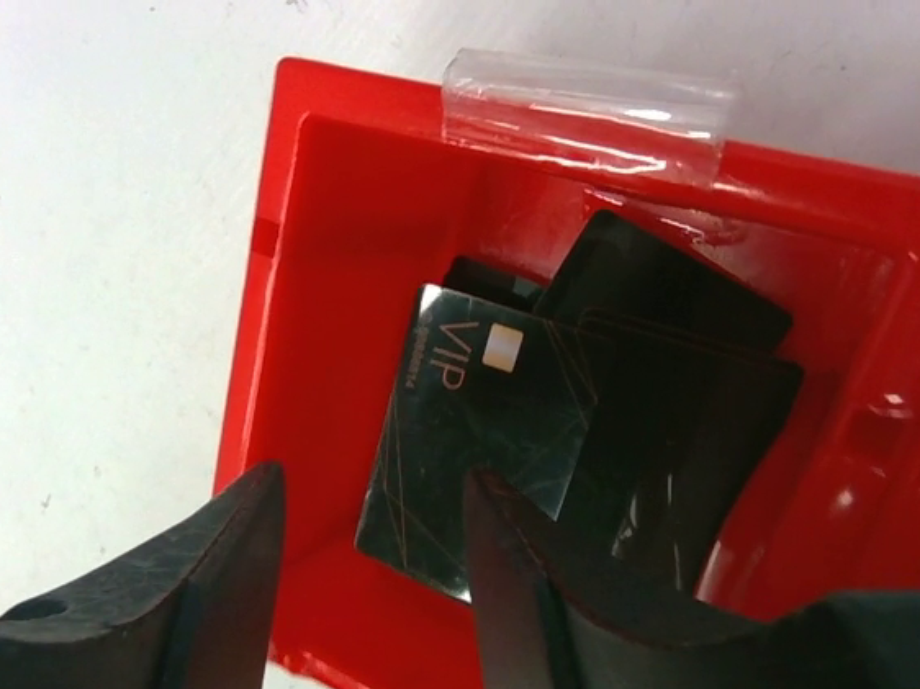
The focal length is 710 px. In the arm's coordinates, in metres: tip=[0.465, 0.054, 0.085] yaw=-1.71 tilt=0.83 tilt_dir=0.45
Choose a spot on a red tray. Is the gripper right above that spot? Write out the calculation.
Red tray: pixel (861, 244)
Where the gripper would land: (477, 422)
Error right in the image ≈ 0.080 m
Error up in the image ≈ 0.049 m
Image right, in the arm's axes = (cos(yaw), sin(yaw)) = (cos(-1.71), sin(-1.71)) = (-0.139, -0.990)
Image up, in the arm's axes = (-sin(yaw), cos(yaw)) = (0.990, -0.139)
Move = error right × image right + error up × image up = 0.080 × (-0.139, -0.990) + 0.049 × (0.990, -0.139) = (0.037, -0.086) m
New position = tip + move = (0.465, 0.054) + (0.037, -0.086) = (0.502, -0.032) m
Length of the move = √(0.037² + (-0.086)²) = 0.094 m
Lined up (within 0.02 m)? 0.094 ≥ 0.02, so no
